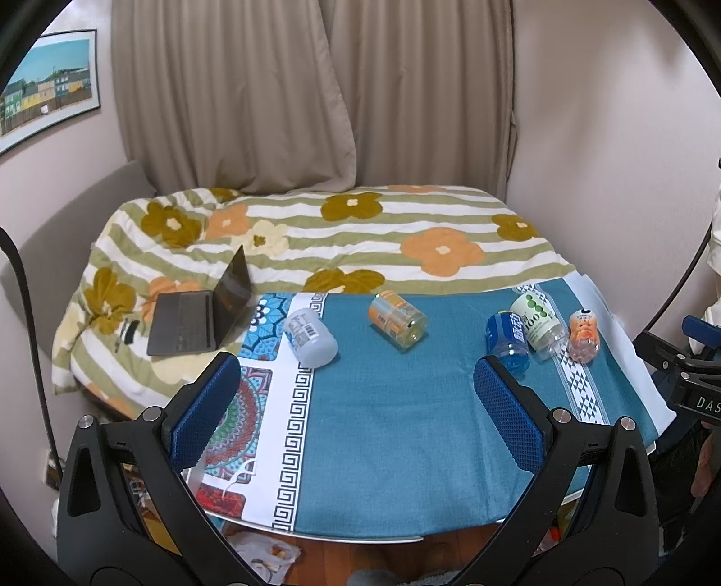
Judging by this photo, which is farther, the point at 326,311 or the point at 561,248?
the point at 561,248

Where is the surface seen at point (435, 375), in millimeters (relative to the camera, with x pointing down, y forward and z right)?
(145, 376, 112)

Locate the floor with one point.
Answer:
(324, 562)

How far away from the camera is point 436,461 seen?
27.5 cm

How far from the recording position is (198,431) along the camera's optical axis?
0.228 feet

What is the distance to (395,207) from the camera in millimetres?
1143

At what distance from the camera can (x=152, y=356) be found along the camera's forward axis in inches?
22.93

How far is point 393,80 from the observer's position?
1.141m

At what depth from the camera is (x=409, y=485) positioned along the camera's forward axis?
253 mm

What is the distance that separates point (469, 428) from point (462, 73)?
5.038 ft

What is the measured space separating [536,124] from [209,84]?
1648mm

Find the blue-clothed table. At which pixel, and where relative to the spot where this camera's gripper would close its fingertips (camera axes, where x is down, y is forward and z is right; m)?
(383,428), offset (0.162, 0.187, 0.032)

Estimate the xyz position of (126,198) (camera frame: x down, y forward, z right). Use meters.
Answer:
(-0.396, 1.014, -1.193)

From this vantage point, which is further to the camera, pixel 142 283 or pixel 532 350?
pixel 142 283

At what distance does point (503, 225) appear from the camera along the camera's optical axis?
1.041 meters

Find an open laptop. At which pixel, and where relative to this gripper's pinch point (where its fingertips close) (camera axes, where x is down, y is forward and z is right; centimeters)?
(203, 316), offset (8.9, 61.5, -47.3)

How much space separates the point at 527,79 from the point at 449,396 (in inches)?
59.01

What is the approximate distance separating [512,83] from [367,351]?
60.92 inches

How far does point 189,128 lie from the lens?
113.7cm

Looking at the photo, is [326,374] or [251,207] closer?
[326,374]

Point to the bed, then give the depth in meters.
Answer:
(316, 235), 1.040 meters
